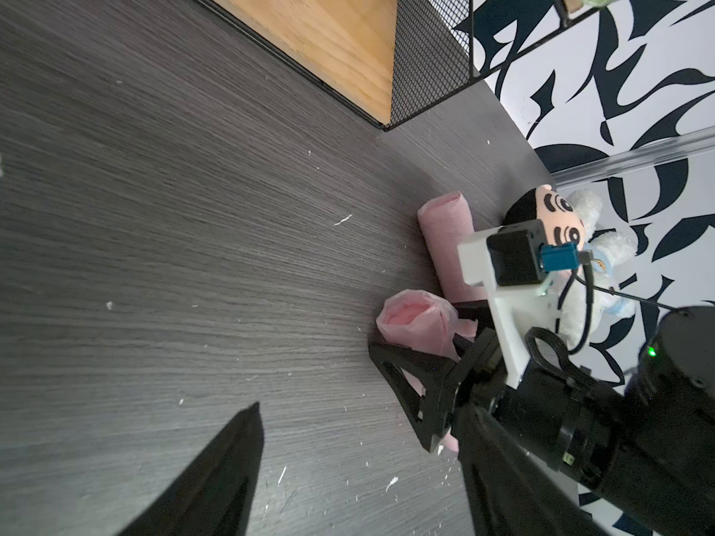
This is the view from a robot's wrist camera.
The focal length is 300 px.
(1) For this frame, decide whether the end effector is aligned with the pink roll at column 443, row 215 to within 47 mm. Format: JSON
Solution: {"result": false}
